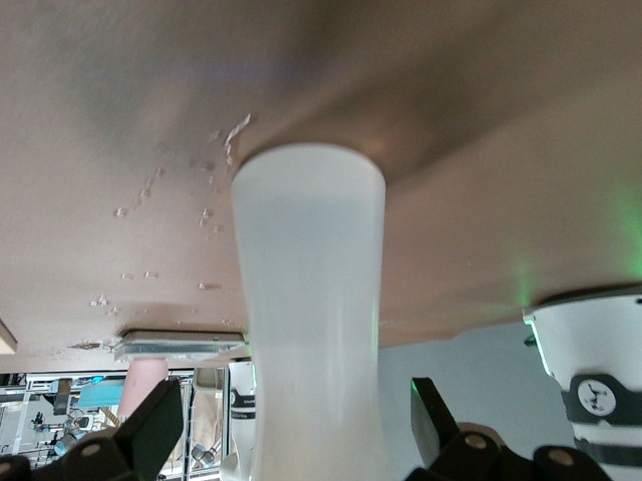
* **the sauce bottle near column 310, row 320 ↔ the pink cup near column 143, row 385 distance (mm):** 557
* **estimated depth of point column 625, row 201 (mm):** 228
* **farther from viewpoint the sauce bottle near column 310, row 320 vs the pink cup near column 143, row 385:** pink cup
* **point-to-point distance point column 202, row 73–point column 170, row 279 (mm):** 253
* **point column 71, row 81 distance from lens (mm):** 120
